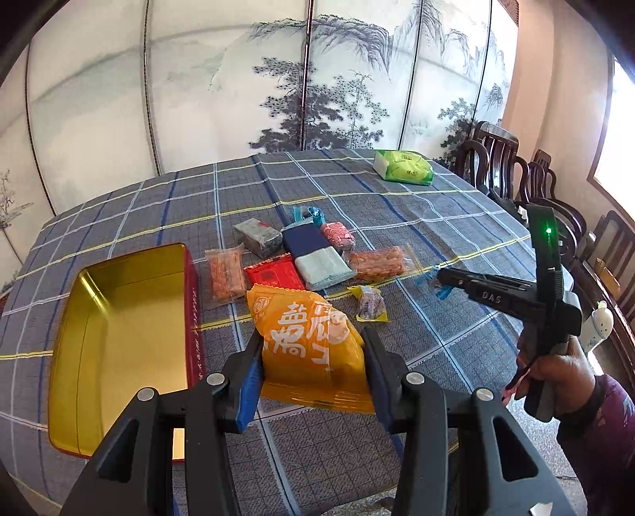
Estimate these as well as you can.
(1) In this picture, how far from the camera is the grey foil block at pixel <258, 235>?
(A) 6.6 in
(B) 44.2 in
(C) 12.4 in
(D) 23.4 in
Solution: (C)
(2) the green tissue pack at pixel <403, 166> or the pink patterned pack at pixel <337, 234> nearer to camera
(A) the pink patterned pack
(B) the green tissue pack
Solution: (A)
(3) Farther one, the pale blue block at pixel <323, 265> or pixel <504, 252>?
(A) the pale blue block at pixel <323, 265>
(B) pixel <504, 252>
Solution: (B)
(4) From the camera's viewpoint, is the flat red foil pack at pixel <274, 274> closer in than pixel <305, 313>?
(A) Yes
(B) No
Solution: (B)
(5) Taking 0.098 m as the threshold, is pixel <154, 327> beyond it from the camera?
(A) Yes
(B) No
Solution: (A)
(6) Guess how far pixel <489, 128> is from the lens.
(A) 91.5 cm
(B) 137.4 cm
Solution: (A)
